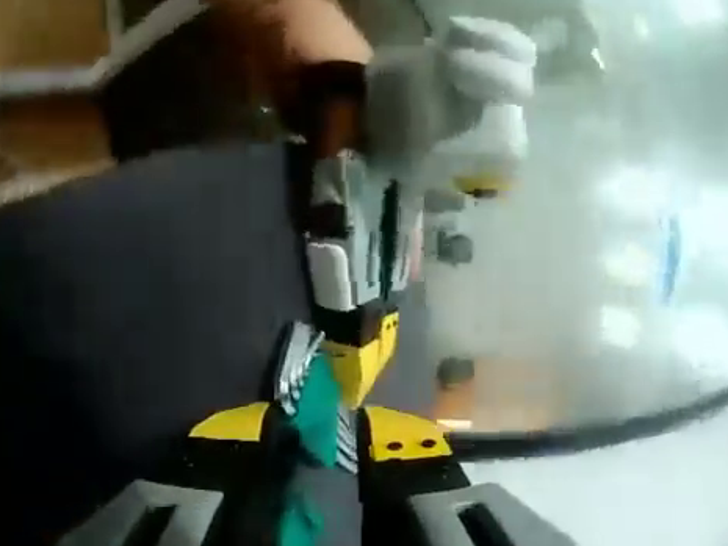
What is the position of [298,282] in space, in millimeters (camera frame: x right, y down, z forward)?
(-31, 4, 152)

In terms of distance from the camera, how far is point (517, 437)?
26.48 inches

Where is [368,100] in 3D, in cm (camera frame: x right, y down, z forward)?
(0.4, -7.5, 13.2)

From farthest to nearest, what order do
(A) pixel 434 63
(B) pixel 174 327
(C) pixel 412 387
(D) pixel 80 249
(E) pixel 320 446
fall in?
(C) pixel 412 387 → (E) pixel 320 446 → (A) pixel 434 63 → (B) pixel 174 327 → (D) pixel 80 249

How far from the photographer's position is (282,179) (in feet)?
0.477

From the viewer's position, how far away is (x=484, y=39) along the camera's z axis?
3.76 inches

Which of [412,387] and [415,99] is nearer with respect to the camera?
[415,99]

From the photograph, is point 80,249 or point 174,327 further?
point 174,327

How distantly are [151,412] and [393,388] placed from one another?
0.285m

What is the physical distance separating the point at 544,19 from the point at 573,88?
136 mm

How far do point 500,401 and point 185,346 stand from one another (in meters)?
0.737

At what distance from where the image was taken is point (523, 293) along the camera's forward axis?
1.909 ft

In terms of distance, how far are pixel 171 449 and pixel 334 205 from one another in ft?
0.354

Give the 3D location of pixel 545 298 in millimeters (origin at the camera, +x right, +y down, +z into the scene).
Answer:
(351, 51, 568)

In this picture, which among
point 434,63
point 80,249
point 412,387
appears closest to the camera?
point 80,249

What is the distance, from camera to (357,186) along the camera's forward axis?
13.5 cm

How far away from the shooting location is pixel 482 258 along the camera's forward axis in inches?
23.23

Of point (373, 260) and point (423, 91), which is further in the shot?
point (373, 260)

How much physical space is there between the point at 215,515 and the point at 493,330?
2.133 ft

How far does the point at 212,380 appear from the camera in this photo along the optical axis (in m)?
0.094

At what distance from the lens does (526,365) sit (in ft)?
2.037

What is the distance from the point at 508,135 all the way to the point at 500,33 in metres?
0.041

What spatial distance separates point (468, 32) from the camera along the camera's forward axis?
0.316 ft
